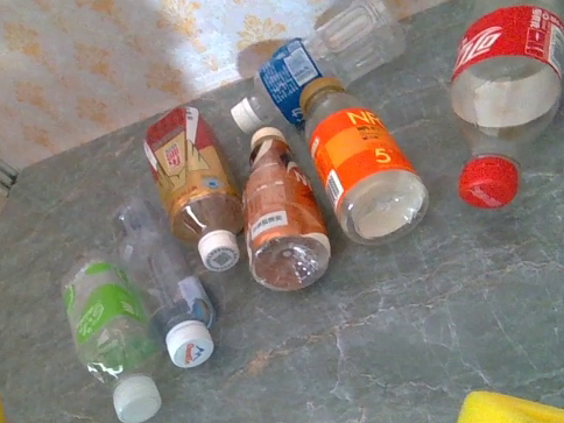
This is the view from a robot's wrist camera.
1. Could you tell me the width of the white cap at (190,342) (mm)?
31
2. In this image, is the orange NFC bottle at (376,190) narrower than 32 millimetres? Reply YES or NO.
NO
